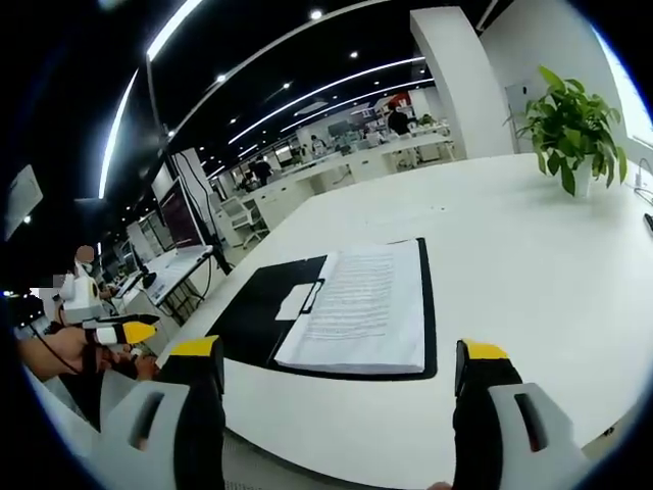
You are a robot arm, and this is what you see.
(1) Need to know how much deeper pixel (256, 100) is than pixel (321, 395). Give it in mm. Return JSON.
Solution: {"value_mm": 3425}
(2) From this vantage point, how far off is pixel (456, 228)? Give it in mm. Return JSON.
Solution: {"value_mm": 433}
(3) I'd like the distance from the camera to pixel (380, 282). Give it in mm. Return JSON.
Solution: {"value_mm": 372}
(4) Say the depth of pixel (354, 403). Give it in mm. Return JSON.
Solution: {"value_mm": 206}
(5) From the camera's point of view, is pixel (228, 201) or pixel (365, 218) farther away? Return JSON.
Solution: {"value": "pixel (228, 201)"}
